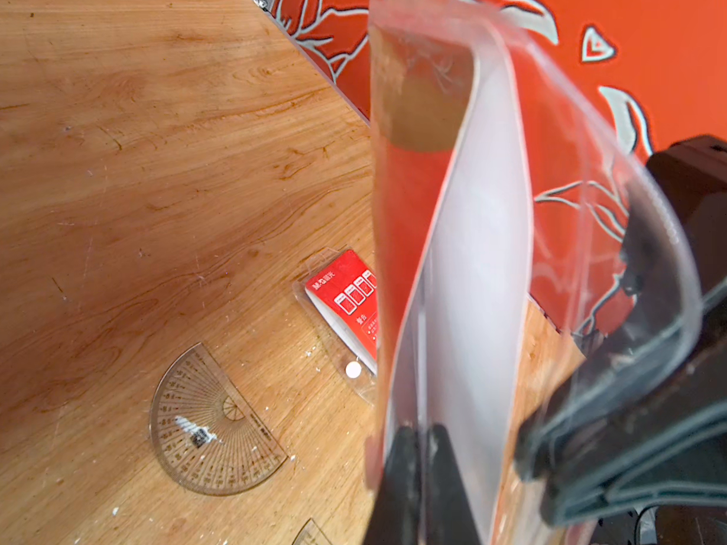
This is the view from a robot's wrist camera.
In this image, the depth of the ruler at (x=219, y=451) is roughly 25.5 centimeters.
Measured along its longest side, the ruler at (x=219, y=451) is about 8.6 centimeters.
